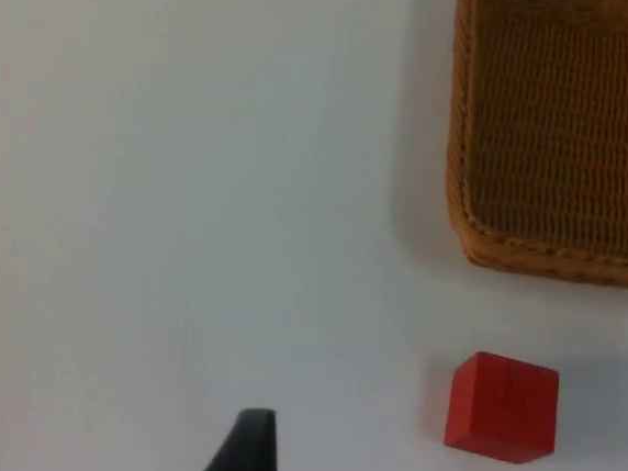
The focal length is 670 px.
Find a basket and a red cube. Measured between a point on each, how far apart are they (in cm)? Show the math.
Basket: at (544, 136), depth ≈ 51.1 cm
Red cube: at (501, 407), depth ≈ 38.1 cm
Offset in the image plane ≈ 19.2 cm
Depth offset = 51.1 - 38.1 = 13.0 cm
Straight-line distance = √(offset in the image plane² + depth offset²) = √(19.2² + 13.0²) = 23.2 cm
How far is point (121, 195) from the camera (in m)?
0.467
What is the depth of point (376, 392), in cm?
42.6
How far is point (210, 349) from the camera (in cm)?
42.7
